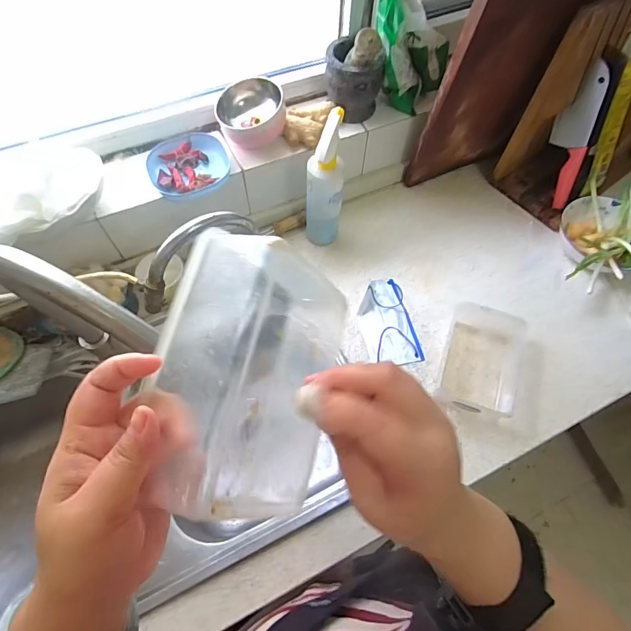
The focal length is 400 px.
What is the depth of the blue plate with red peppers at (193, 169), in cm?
69.6
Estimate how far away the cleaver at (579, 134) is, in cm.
78.0
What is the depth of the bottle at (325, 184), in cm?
72.9
